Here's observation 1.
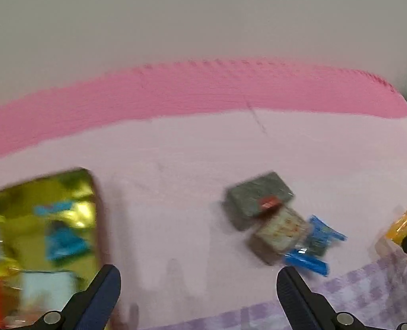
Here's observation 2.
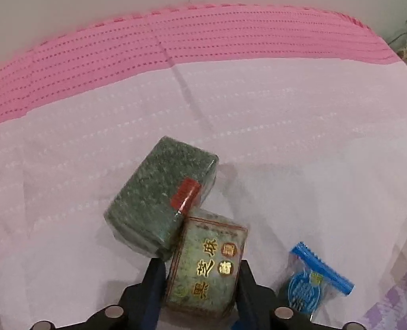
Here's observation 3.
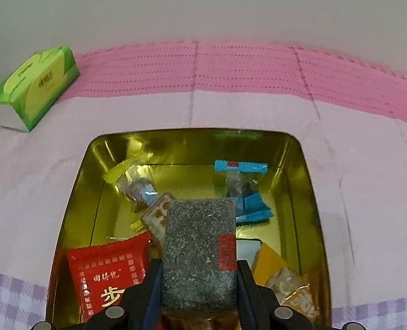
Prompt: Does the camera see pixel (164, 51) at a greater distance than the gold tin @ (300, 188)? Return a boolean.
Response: True

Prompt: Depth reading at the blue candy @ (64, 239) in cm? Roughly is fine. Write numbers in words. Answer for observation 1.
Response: Eighteen centimetres.

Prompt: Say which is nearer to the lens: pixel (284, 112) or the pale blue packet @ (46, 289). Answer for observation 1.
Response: The pale blue packet @ (46, 289).

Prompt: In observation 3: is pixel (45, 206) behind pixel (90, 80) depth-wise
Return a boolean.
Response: False

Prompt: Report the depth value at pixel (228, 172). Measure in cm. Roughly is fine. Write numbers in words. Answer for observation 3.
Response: Twenty centimetres.

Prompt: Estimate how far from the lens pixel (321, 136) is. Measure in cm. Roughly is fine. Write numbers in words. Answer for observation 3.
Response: Twenty-six centimetres.

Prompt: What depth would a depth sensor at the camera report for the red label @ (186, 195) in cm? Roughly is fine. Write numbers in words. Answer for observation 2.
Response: Twelve centimetres.

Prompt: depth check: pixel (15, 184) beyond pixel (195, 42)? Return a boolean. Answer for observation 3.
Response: False

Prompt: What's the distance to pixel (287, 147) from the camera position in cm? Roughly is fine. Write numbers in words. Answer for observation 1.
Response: Thirty centimetres.

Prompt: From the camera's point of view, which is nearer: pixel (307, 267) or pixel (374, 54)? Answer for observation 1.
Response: Pixel (307, 267).

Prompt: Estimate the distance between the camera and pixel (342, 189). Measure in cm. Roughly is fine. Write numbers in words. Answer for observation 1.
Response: Twenty-six centimetres.

